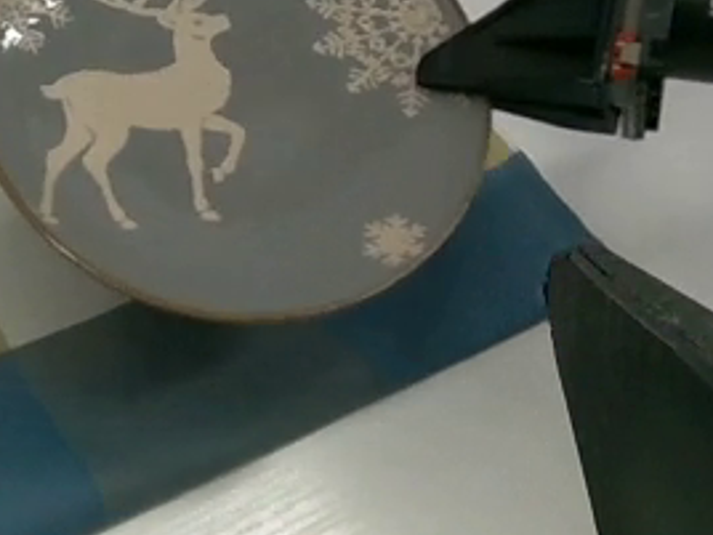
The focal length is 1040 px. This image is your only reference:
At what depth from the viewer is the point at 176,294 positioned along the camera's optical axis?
369 mm

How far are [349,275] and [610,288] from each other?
0.273m

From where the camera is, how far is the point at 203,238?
0.385 meters

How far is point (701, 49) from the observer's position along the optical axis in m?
0.412

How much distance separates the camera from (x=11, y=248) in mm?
467

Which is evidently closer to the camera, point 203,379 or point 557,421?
point 203,379

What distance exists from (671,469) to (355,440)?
0.380 metres

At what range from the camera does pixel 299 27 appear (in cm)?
44.5

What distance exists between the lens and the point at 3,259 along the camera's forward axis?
0.464m

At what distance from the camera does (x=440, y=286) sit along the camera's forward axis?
1.786ft

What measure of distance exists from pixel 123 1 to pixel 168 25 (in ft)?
0.069

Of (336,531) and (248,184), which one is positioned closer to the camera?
(248,184)

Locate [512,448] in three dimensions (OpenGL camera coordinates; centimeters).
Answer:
(7.3, -8.4, -50.9)

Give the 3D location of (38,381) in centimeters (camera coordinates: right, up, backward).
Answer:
(-13.4, -4.8, -43.8)

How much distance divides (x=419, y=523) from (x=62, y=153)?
0.223 metres

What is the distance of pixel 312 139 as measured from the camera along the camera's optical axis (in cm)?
42.3

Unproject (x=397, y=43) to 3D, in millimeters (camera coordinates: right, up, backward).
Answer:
(18, 98, -450)

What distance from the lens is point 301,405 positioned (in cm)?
47.8

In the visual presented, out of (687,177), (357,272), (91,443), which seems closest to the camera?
(357,272)

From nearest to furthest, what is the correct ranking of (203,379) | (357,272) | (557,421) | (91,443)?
(357,272)
(91,443)
(203,379)
(557,421)

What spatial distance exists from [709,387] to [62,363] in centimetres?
38.5

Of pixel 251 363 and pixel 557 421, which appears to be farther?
pixel 557 421

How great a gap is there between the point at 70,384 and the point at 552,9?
0.256m
